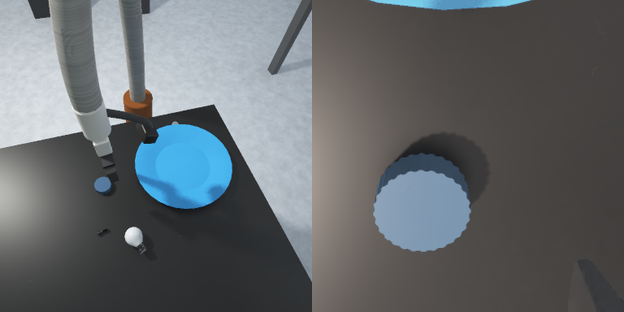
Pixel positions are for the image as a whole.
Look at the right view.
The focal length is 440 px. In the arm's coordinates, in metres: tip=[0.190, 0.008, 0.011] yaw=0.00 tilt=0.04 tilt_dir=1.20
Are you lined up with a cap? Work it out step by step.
Cap: pixel (421, 203)
Where the gripper would land: (423, 134)
Error right in the picture: about -0.001 m
Error up in the picture: about -0.024 m
Picture right, in the arm's axes = (cos(yaw), sin(yaw)) = (cos(0.00), sin(0.00)) = (1.000, 0.000)
Picture up, in the arm's axes = (-sin(yaw), cos(yaw)) = (0.000, 1.000)
Move = error right * picture right + error up * picture up = -0.001 * (1.000, 0.000) + (-0.024) * (0.000, 1.000) = (-0.001, -0.024) m
Target = tip + move = (0.190, 0.008) + (-0.001, -0.024) = (0.189, -0.016) m
Length of the move = sqrt((-0.001)^2 + (-0.024)^2) = 0.024 m
Lined up (within 0.02 m)? 0.024 >= 0.02, so no
